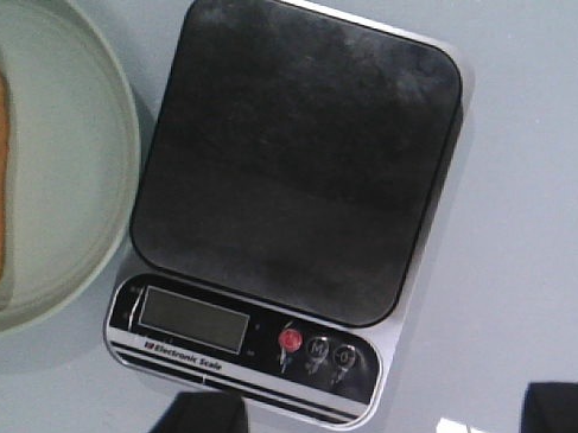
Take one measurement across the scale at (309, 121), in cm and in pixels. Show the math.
Real span ≈ 13.8 cm
Edges: (146, 165), (422, 244)
Apparent span = √((422 − 146)² + (244 − 165)²) = 287 px
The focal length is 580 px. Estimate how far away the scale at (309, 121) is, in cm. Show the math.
Depth = focal length × real span / apparent span = 580 × 13.8 / 287 = 27.9 cm
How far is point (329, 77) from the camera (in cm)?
27.7
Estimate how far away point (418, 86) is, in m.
0.276
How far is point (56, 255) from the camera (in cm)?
31.6
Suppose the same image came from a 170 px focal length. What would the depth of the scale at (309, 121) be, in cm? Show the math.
Depth = focal length × real span / apparent span = 170 × 13.8 / 287 = 8.2 cm
